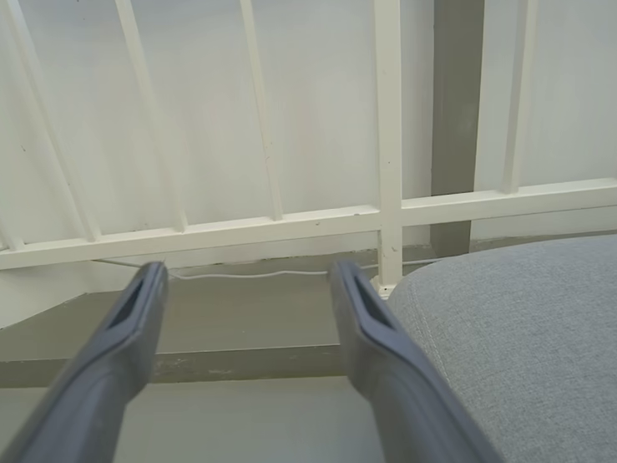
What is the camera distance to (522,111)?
0.707 metres

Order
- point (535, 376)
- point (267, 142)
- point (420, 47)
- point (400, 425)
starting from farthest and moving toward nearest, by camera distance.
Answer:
point (420, 47) → point (267, 142) → point (535, 376) → point (400, 425)

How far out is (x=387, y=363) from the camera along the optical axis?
0.255 feet

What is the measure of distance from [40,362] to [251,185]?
23.01 inches

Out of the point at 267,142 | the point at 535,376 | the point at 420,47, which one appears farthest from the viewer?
the point at 420,47

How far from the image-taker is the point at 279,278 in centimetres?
93.4

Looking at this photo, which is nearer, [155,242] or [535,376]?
[535,376]

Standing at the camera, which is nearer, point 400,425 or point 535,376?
point 400,425

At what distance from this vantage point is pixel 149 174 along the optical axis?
91.6 cm

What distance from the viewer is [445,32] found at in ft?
2.720

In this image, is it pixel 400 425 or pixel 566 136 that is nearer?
pixel 400 425

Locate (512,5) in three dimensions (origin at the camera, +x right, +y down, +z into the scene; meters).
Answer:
(0.362, -0.406, 0.800)

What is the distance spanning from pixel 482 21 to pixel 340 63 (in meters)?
0.264

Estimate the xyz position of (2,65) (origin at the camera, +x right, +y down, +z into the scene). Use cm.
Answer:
(-61.2, -34.0, 72.6)

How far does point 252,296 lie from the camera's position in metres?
0.880

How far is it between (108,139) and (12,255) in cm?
33.1

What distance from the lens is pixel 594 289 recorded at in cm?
34.8

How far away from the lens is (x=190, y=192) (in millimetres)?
935

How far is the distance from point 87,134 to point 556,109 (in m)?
0.920

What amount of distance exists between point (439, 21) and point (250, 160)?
0.453 metres

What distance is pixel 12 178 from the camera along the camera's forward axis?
0.783 m

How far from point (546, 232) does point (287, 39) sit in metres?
0.692

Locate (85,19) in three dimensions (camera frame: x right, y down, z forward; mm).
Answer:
(-446, -432, 760)
